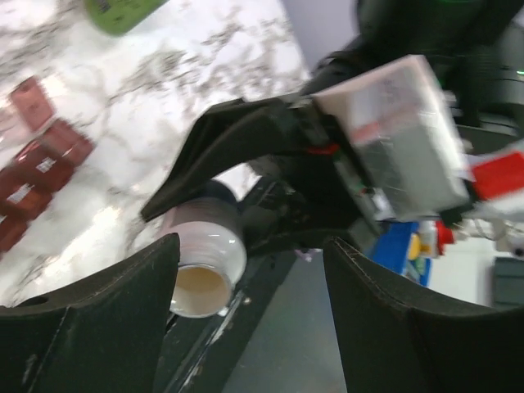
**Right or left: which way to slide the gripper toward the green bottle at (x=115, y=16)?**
The answer is left.

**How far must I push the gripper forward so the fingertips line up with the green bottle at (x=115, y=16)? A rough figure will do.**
0.25 metres in the pointing direction.

